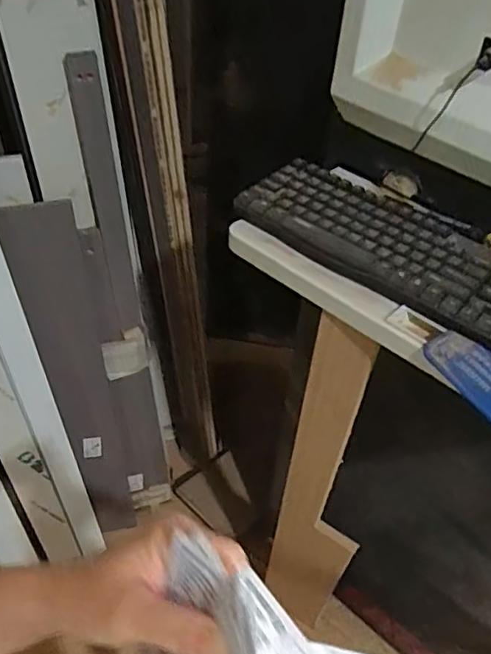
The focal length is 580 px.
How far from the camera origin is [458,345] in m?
0.545

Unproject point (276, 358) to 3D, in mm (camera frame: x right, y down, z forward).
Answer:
(114, 134, 2101)

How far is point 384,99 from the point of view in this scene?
2.258ft

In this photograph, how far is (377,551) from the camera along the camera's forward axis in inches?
41.71

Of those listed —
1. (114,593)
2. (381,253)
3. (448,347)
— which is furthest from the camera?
(381,253)

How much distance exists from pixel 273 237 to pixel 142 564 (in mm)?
473

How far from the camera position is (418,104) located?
667mm

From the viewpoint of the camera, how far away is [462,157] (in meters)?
0.674

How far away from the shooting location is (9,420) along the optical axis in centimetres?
119.8

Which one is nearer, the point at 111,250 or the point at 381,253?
the point at 381,253

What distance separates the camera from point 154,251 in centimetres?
147.7

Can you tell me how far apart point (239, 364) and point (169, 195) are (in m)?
0.981

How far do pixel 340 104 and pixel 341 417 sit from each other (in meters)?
0.377

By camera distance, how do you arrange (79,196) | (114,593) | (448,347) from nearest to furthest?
1. (114,593)
2. (448,347)
3. (79,196)

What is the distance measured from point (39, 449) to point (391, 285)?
945 mm

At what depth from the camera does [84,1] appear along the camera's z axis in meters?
1.264

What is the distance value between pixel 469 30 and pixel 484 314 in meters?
0.283

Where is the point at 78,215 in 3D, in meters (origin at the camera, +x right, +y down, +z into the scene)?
(-0.397, -0.246, 1.446)

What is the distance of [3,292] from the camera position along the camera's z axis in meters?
1.150

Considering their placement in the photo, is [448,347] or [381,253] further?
[381,253]

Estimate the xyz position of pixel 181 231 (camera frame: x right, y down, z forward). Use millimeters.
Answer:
(-148, -203, 1402)

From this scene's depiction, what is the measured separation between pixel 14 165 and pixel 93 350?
0.409 m
